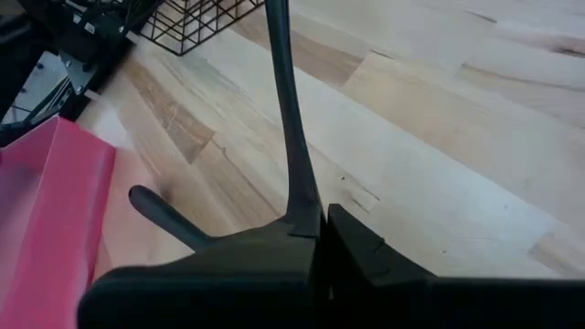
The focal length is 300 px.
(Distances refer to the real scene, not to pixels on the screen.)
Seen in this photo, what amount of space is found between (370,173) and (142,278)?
0.560 ft

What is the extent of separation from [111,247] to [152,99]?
6.98 inches

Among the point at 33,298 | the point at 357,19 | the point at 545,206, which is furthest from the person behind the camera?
the point at 33,298

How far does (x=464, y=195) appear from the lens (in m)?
0.162

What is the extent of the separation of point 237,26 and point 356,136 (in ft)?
0.673

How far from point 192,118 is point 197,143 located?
3.4 cm

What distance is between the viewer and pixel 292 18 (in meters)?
0.281

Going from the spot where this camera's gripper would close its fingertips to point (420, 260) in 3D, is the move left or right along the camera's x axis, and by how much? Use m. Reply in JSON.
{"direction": "right", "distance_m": 0.059}

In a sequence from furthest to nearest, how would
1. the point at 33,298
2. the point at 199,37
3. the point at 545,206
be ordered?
1. the point at 199,37
2. the point at 33,298
3. the point at 545,206

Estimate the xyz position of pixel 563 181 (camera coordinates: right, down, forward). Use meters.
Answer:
(0.130, 0.007, 0.143)

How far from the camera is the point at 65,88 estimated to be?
0.465 metres

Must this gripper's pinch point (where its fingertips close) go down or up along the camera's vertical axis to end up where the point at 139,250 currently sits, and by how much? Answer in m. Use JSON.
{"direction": "down", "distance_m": 0.063}

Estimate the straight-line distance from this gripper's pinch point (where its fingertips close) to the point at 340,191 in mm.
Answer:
92

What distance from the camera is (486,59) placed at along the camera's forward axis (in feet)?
0.586

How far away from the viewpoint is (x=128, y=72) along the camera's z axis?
1.397 ft

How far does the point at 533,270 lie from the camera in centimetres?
13.8

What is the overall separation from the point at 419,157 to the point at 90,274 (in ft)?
1.104

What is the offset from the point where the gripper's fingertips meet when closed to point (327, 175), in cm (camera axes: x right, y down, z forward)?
(1.4, -1.2, 9.9)

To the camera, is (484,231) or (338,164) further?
(338,164)

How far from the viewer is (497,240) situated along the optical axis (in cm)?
14.8

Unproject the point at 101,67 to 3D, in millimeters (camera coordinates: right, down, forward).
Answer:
(-279, -145, 433)

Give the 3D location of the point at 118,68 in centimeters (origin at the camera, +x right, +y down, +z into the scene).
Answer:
(-26.5, -14.9, 44.9)

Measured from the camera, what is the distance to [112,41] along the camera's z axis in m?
0.428

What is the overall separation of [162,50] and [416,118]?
13.66 inches

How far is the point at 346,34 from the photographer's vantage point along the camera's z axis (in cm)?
24.0

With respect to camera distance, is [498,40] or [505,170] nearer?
[505,170]

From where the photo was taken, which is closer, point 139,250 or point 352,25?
point 352,25
